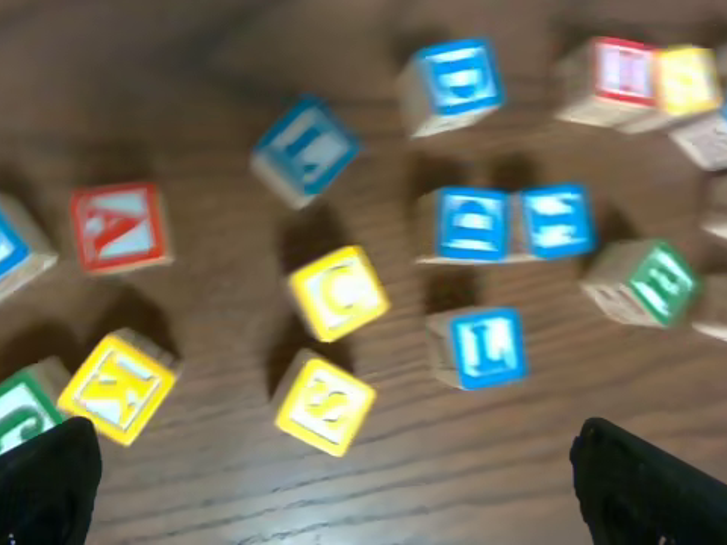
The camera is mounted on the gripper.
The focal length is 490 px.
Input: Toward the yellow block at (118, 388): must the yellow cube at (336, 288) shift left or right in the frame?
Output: left
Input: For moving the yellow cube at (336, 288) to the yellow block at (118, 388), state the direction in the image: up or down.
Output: down
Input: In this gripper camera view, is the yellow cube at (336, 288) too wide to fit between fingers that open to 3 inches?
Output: nope
